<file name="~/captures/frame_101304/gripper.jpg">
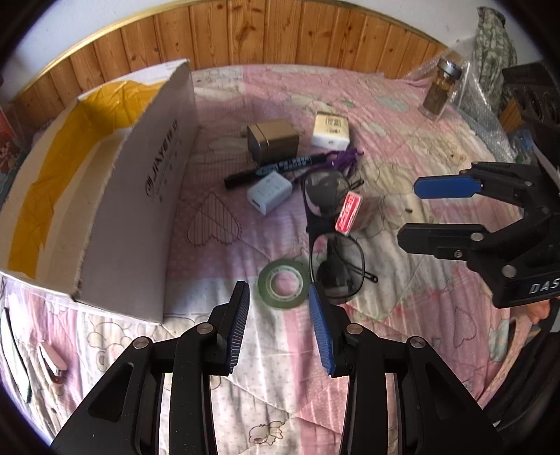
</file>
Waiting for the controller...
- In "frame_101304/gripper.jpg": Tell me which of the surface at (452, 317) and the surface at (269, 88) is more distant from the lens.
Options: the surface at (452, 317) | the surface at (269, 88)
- the surface at (269, 88)
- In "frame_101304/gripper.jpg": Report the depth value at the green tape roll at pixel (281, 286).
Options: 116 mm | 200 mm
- 200 mm
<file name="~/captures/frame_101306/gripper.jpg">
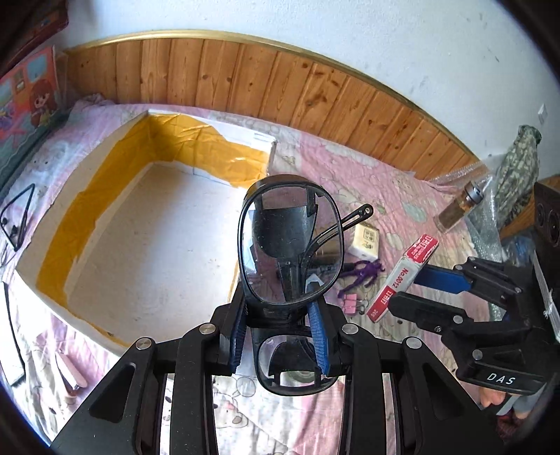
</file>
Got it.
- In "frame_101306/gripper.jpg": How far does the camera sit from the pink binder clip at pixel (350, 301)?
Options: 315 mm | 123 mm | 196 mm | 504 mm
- 315 mm
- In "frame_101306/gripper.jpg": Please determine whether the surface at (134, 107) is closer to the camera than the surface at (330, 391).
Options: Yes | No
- No
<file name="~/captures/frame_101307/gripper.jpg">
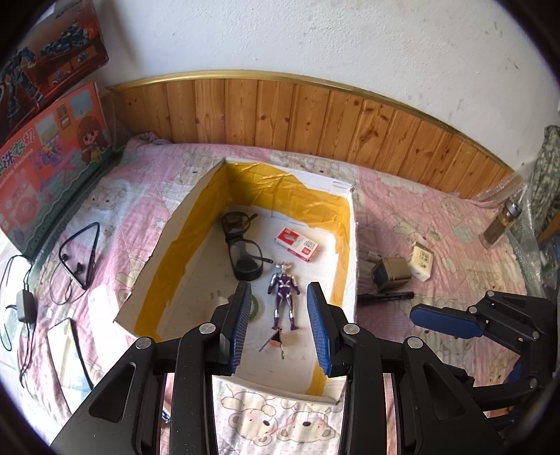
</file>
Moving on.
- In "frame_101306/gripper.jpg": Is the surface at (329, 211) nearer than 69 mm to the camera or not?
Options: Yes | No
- No
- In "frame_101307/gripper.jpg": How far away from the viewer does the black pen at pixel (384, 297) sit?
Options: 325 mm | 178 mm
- 325 mm
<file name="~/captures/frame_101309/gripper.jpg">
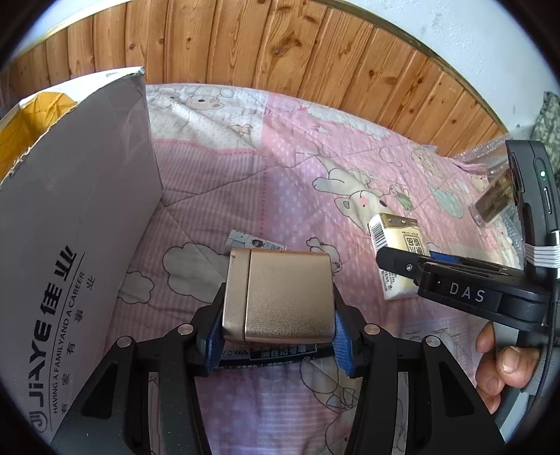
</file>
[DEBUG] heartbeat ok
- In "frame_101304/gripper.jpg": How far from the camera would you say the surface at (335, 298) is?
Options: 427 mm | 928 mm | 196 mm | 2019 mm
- 196 mm
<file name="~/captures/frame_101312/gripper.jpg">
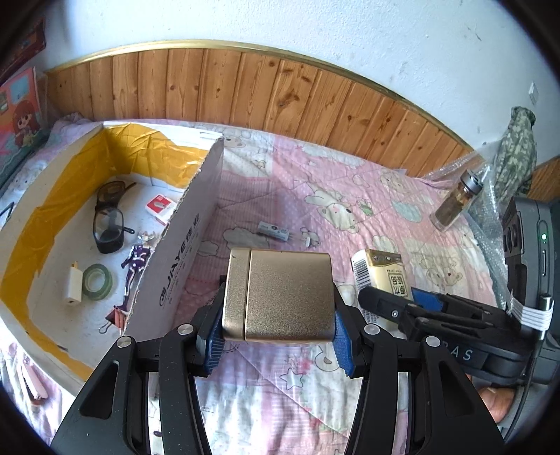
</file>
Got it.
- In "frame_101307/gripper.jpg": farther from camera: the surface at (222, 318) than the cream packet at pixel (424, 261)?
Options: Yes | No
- No
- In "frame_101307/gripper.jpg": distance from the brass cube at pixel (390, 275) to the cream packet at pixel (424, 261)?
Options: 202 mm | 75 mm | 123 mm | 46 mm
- 123 mm
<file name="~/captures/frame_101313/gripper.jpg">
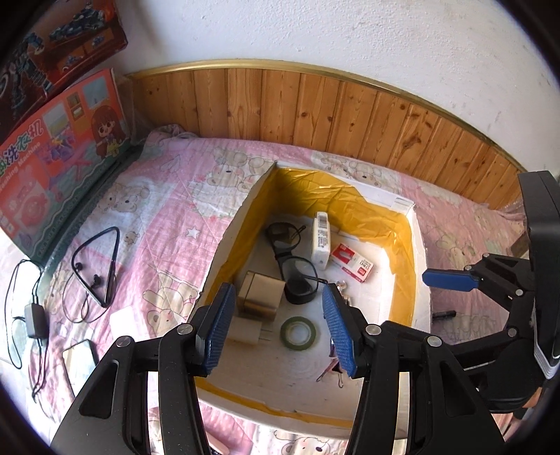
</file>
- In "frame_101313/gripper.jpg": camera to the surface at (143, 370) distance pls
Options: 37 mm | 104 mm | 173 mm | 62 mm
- 62 mm
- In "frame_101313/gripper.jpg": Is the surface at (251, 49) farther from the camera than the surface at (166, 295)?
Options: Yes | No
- Yes
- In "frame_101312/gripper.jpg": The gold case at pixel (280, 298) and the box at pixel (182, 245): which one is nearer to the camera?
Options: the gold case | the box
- the gold case
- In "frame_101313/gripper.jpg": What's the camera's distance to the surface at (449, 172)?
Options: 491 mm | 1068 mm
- 491 mm
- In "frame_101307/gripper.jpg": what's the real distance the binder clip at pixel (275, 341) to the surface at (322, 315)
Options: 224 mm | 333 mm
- 224 mm
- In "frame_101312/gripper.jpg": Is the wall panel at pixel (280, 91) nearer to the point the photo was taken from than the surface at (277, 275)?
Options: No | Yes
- No
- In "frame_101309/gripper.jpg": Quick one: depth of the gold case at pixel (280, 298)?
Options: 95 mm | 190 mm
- 95 mm
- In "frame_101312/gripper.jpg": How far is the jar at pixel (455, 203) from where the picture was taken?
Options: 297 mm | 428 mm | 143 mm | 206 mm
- 428 mm
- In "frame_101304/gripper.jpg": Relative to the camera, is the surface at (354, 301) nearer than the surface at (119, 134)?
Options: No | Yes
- Yes
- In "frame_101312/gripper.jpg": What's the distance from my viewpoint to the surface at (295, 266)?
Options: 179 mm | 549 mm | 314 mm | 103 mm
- 103 mm
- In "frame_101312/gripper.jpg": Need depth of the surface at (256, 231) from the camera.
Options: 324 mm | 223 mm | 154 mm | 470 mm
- 324 mm
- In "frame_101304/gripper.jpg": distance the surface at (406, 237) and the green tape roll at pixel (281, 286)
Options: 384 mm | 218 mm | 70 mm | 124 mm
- 124 mm
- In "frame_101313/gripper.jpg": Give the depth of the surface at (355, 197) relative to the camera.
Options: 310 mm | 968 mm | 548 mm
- 310 mm
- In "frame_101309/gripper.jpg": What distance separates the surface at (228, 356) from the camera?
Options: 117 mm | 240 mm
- 117 mm
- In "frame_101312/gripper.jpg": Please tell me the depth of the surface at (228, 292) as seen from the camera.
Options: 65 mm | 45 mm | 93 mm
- 93 mm
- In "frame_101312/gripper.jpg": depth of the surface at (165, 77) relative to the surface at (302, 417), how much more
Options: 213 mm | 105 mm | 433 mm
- 213 mm
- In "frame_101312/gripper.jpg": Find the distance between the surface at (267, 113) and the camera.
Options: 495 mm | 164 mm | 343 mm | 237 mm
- 495 mm
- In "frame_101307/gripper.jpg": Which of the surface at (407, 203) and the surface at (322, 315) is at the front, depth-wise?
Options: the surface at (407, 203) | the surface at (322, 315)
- the surface at (322, 315)
